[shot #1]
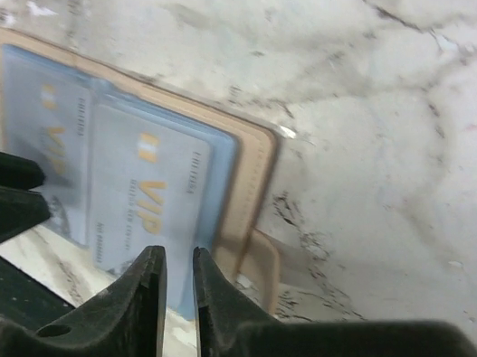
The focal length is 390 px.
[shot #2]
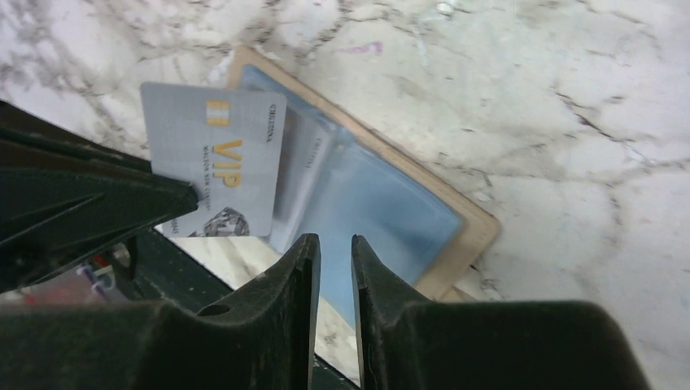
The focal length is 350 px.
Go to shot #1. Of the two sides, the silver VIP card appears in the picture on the left.
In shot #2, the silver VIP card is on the left.
